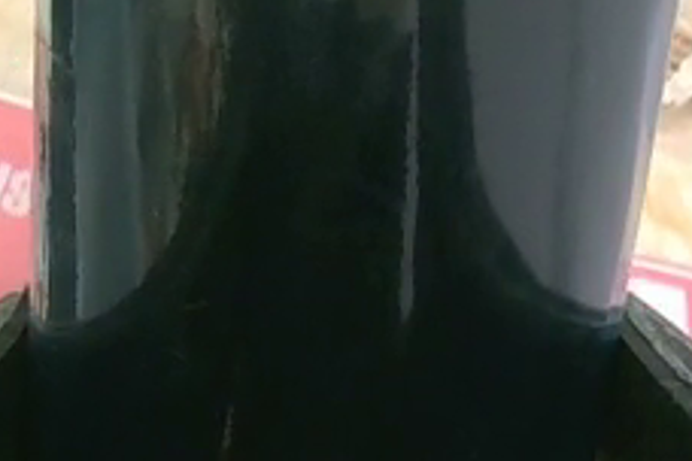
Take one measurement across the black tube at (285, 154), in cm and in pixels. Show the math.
Real span ≈ 5.6 cm
Edge pixels: (42, 149), (646, 163)
Apparent span = √((646 - 42)² + (163 - 149)²) = 604 px
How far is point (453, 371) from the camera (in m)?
0.10
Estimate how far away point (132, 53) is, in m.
0.10
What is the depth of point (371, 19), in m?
0.09
